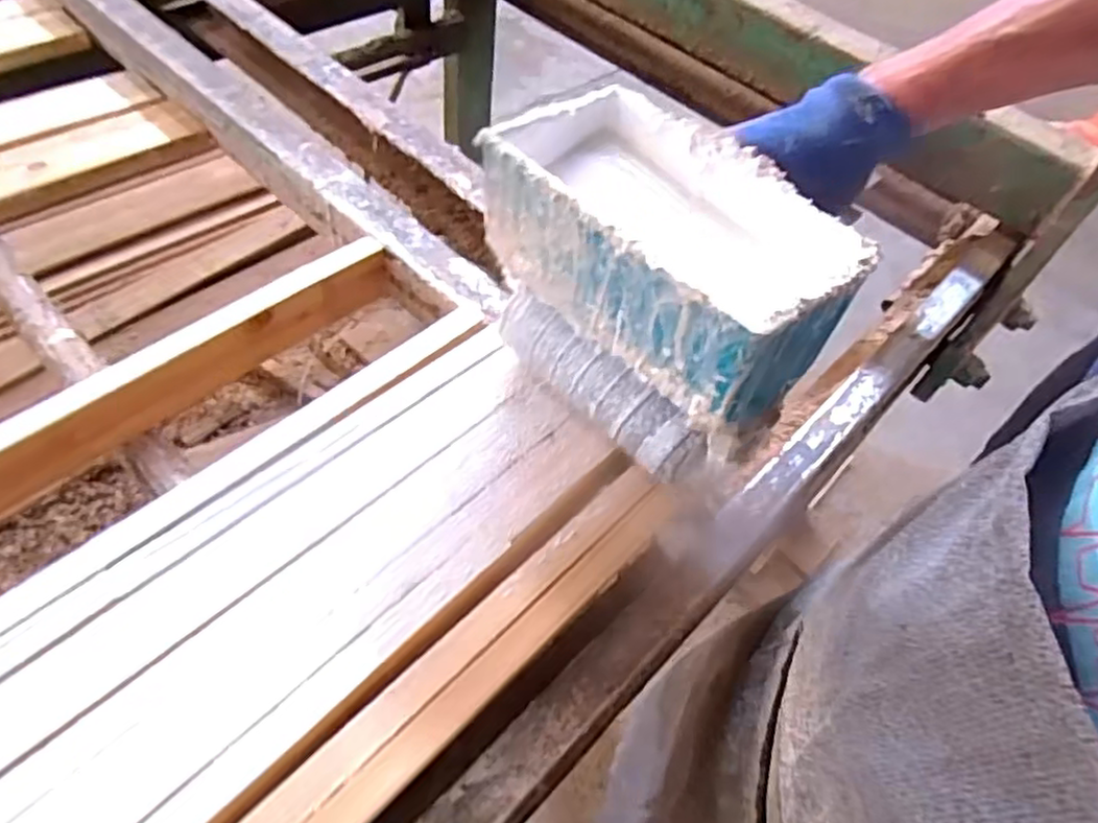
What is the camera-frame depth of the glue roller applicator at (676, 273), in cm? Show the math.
Opposite edges: (480, 130), (796, 384)
Physical span across the line of sight ≈ 22.5 cm
Apparent span = √((796 - 480)² + (384 - 130)²) = 405 px
Focal length ≈ 710 px
Depth = focal length × physical span / apparent span = 710 × 22.5 / 405 = 39.4 cm
